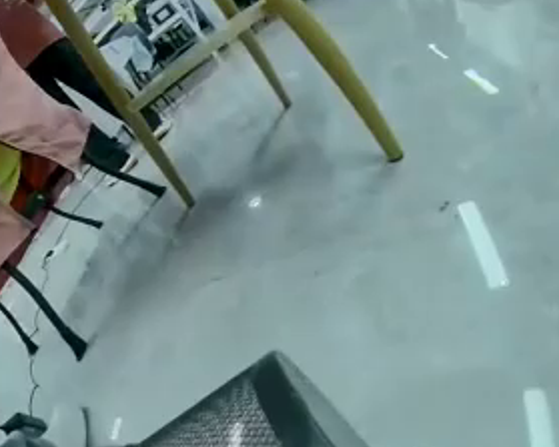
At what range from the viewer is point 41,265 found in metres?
1.567

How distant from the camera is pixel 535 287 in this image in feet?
0.778

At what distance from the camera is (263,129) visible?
2.822 feet

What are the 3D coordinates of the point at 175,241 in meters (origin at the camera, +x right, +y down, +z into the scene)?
(-0.244, 0.036, 0.699)

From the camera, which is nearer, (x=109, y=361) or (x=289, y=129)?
(x=109, y=361)

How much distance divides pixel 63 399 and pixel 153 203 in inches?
25.70

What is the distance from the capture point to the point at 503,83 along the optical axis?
0.476 metres

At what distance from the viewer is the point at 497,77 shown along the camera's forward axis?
0.495 m

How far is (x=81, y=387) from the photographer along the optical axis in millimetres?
538

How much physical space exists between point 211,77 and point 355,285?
239.2cm

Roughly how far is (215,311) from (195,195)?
42.9 cm

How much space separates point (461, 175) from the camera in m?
0.382

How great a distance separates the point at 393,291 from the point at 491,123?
1.055 feet

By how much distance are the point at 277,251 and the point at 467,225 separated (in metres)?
0.267

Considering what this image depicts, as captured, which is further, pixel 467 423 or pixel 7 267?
pixel 7 267

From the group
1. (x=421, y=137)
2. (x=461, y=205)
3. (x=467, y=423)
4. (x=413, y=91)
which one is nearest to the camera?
(x=467, y=423)

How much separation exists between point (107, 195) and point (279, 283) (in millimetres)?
1509

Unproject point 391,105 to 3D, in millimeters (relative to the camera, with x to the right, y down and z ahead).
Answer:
(217, -240, 595)

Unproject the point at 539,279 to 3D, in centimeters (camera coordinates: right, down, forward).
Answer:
(25.1, 3.8, 24.0)

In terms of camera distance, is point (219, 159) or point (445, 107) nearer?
point (445, 107)

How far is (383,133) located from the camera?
45.5 cm

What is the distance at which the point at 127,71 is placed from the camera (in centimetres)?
218.4

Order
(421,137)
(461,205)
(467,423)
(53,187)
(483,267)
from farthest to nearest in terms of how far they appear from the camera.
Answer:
(53,187) > (421,137) > (461,205) > (483,267) > (467,423)
